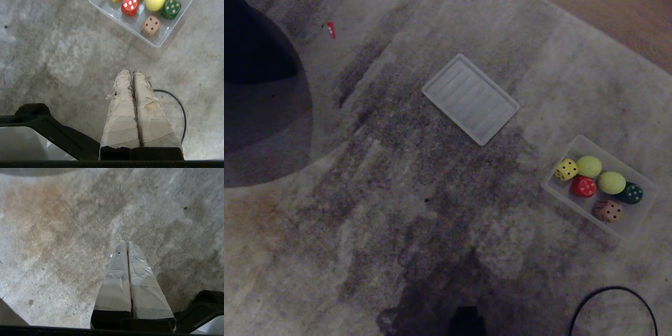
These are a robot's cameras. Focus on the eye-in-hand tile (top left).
Operator: Depth estimate for pixel 223,37, please.
Options: 120.4 cm | 188.3 cm | 49.2 cm | 76.9 cm
Robot: 49.2 cm
Operator: Depth estimate for pixel 11,92, please.
Options: 8.8 cm | 16.6 cm | 59.0 cm | 31.3 cm
Robot: 59.0 cm
Operator: Depth estimate for pixel 81,37, please.
Options: 53.9 cm | 107.7 cm | 27.0 cm
Robot: 53.9 cm
Operator: Depth estimate for pixel 61,37, please.
Options: 90.6 cm | 54.7 cm
Robot: 54.7 cm
